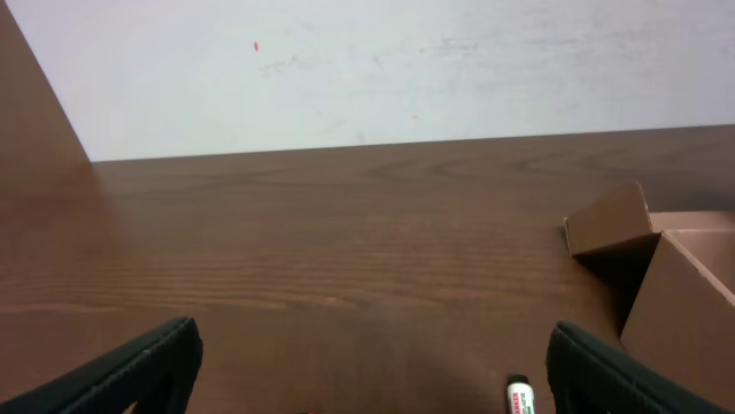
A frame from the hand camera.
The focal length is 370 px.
What's the as-the-crow-flies distance from the point at (716, 110) to the point at (85, 112)? (in mm) Format: JSON
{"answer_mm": 993}
For this image, determine the depth of the point at (635, 138). (in mm) Format: JSON
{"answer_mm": 552}
Need the closer of the point at (98, 261) and the point at (85, 112) to the camera. Format: JSON
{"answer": "point at (98, 261)"}
What's the depth to the point at (554, 110)? (in mm) Format: JSON
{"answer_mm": 564}
How far is it from the point at (133, 234) over to the point at (408, 211)? (in mm) Format: JSON
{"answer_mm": 341}
Please report the distance between the lens and the point at (716, 110). (in mm) Format: JSON
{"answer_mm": 551}
I want to know how far the point at (408, 211) is from the camera. (in mm) Format: JSON
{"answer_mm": 447}
Depth to the point at (133, 234), please. (in mm) Format: JSON
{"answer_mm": 461}
